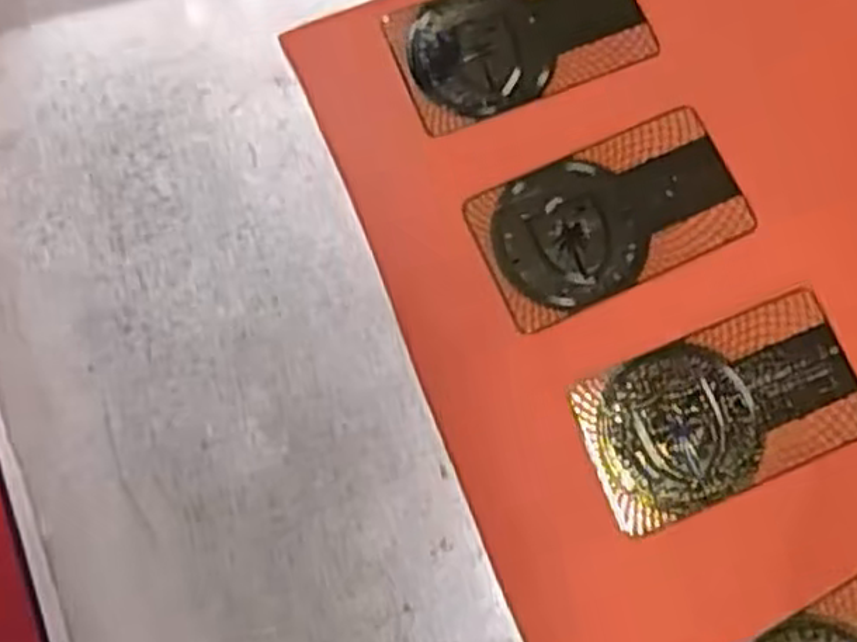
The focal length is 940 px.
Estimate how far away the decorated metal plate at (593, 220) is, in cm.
30.5
